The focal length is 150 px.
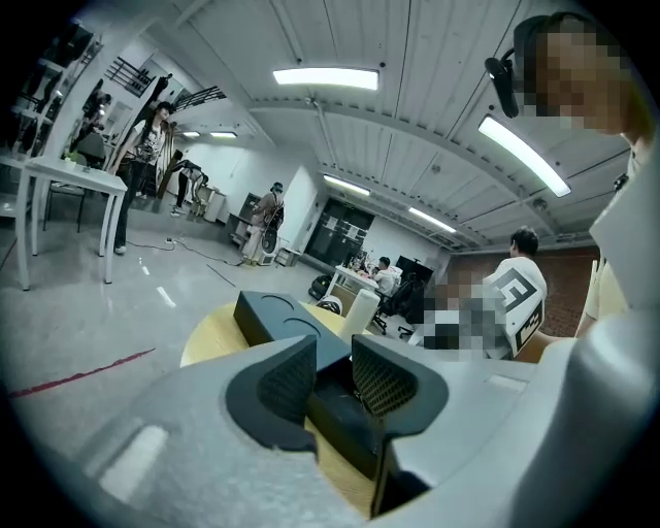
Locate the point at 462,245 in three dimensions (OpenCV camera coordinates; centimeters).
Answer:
(403.4, -43.6, 400.6)

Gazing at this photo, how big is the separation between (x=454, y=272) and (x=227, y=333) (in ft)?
17.434

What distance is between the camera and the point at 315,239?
4780 millimetres

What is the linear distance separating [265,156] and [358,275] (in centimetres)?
366.2

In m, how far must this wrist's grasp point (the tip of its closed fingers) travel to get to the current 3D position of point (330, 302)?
1.759

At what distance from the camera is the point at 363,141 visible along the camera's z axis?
2.431 metres

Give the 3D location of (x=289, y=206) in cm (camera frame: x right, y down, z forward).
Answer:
(-101.5, -125.9, 349.9)

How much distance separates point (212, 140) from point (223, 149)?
85.3 cm

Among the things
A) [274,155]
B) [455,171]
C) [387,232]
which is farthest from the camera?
[387,232]

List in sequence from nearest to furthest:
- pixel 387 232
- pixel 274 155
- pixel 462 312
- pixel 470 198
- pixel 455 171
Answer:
pixel 462 312, pixel 455 171, pixel 470 198, pixel 274 155, pixel 387 232

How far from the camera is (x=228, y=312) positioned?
326mm

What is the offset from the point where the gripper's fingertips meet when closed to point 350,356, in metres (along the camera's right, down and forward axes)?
(0.028, 0.142, 0.176)

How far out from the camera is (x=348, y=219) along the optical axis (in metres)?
4.684

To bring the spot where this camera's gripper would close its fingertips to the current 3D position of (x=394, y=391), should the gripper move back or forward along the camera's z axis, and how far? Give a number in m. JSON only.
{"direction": "back", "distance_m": 0.053}

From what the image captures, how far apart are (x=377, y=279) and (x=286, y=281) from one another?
169.1cm

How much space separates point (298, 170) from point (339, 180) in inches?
39.31

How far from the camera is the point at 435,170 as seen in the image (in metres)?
2.161

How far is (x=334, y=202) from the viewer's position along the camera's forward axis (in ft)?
15.562

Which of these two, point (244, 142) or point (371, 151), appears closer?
point (371, 151)

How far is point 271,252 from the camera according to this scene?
2.888 m

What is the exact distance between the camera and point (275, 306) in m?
0.337

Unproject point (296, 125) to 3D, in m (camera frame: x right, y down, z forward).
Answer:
(-0.728, -2.745, 2.546)

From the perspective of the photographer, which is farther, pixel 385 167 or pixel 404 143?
pixel 385 167

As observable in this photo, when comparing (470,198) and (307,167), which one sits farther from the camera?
(307,167)

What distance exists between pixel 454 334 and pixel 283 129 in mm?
4212

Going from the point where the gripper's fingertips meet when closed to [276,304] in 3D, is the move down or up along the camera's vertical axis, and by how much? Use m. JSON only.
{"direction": "down", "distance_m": 0.052}

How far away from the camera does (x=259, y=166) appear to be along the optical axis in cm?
331.1
